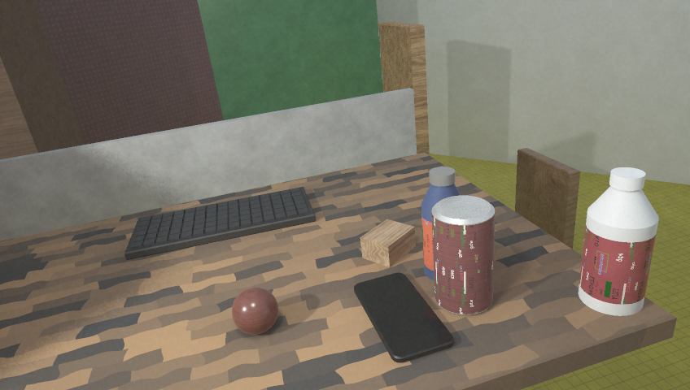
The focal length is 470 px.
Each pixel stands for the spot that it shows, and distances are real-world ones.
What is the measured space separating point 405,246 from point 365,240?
5.7 cm

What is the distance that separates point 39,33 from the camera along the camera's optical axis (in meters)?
1.633

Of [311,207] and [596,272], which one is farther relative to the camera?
[311,207]

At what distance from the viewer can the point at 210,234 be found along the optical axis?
0.751m

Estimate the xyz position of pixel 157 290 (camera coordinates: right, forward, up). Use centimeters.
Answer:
(-25.7, 64.5, -13.1)

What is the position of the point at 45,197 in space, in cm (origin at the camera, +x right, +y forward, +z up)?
(-57.9, 91.1, -0.5)

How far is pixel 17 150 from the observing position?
4.526 feet

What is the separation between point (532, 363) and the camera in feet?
1.496

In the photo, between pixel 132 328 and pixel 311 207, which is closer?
pixel 132 328

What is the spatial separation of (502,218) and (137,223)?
2.003ft

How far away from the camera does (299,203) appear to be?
2.673ft

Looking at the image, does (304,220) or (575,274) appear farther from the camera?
(304,220)

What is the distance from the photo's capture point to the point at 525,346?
1.564 feet

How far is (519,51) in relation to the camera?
8.555ft

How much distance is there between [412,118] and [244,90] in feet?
4.126

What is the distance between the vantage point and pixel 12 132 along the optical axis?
1.359 metres

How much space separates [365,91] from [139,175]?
151.5cm
